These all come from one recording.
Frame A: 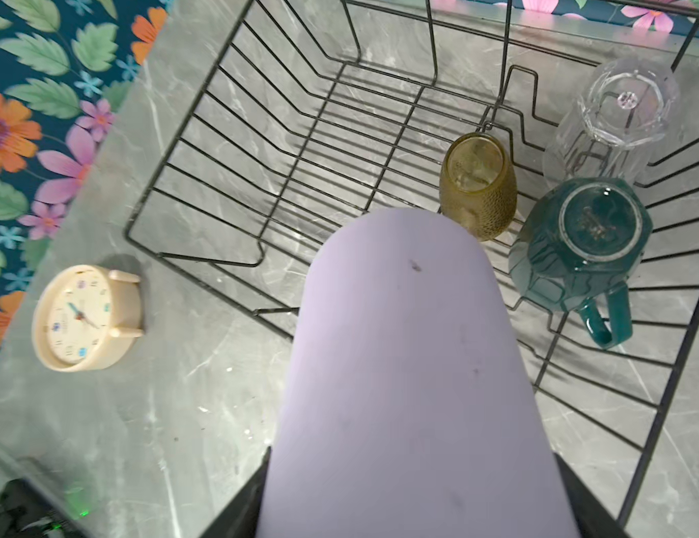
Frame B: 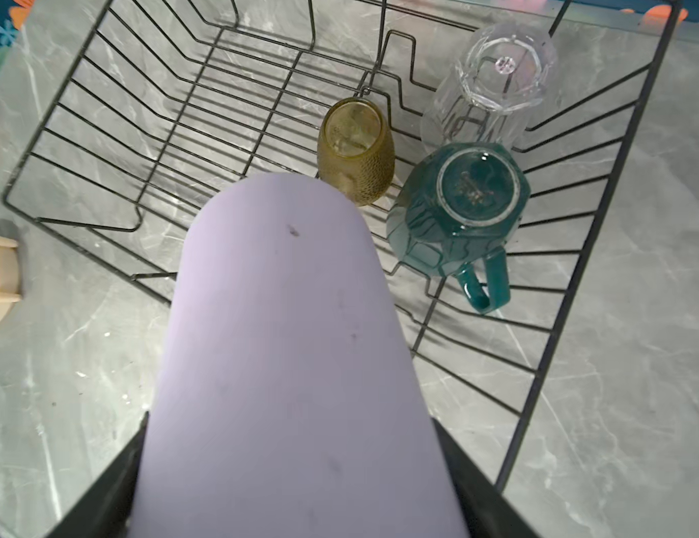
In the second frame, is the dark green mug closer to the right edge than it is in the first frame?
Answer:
no
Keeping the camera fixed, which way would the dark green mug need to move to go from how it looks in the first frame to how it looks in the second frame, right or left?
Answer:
left
